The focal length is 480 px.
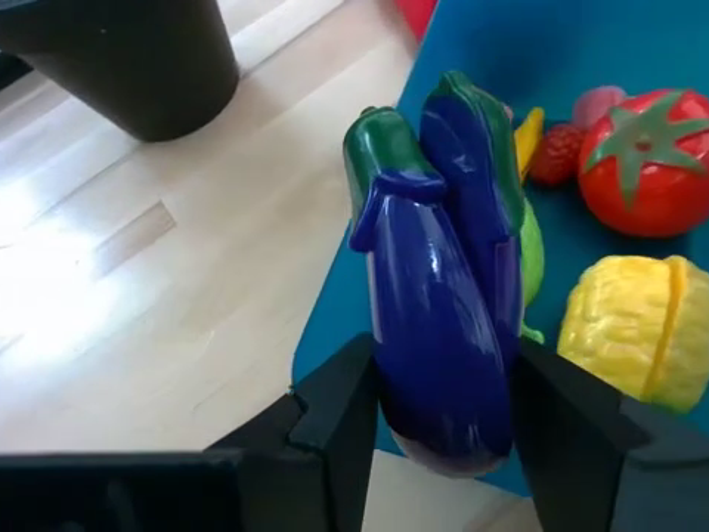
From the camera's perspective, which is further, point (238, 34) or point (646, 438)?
point (238, 34)

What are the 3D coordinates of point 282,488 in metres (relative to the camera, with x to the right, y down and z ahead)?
(-0.007, 0.021, 0.045)

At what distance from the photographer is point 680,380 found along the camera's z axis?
0.13 m

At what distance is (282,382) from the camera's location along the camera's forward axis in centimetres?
19.4

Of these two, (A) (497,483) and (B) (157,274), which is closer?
(A) (497,483)

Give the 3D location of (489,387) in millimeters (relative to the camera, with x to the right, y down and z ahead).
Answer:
(24, 22, 83)

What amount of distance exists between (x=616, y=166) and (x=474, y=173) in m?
0.11

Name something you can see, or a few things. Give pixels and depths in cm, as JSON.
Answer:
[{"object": "tomato", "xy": [659, 141], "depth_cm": 15.7}, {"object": "purple eggplant", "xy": [435, 296], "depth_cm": 8.1}]

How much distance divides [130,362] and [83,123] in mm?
149

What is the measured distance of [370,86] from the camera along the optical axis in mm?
262

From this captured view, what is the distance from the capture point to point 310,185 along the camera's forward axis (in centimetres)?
23.7

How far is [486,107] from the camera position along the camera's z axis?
86 millimetres

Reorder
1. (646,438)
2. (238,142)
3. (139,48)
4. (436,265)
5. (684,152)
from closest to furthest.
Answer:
(646,438), (436,265), (684,152), (139,48), (238,142)

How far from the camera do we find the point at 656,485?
4.9cm

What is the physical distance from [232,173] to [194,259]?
49 mm

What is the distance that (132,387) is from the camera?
204 millimetres

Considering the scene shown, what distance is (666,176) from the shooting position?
154 millimetres

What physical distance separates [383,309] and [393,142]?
31 millimetres
